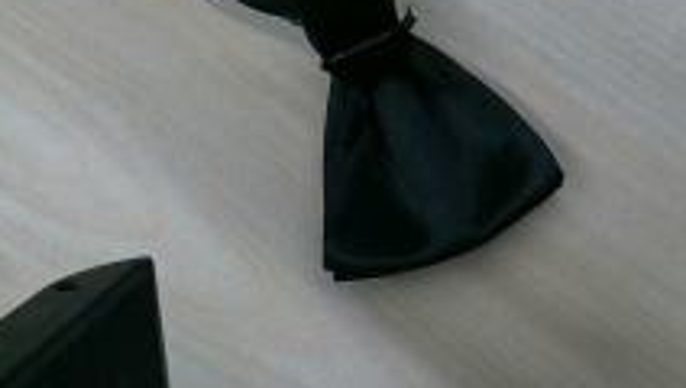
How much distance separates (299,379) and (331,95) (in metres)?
0.060

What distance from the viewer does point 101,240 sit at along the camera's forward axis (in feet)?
0.539

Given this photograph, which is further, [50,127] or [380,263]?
[50,127]

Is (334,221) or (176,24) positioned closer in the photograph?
(334,221)

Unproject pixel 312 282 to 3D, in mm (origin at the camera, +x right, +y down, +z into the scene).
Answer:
(-6, 19, 151)

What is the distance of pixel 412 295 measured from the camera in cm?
14.5

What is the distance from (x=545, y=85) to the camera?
14.0 cm

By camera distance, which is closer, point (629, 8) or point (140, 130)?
point (629, 8)

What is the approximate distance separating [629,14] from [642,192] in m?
0.036

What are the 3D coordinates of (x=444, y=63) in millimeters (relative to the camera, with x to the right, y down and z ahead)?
(20, -26, 138)

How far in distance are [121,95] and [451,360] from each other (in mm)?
93

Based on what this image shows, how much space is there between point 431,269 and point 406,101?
3.5 centimetres

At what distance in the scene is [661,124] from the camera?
0.134m

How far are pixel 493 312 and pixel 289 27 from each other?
0.074 m

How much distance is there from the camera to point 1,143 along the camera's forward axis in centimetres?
17.3

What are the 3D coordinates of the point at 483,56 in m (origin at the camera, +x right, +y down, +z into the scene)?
(0.029, -0.028, 0.144)

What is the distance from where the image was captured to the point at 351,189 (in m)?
0.138

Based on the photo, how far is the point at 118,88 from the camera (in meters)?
0.165

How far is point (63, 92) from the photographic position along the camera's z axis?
169mm

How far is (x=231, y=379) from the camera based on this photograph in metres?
0.154

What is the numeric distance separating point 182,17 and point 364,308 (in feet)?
0.246
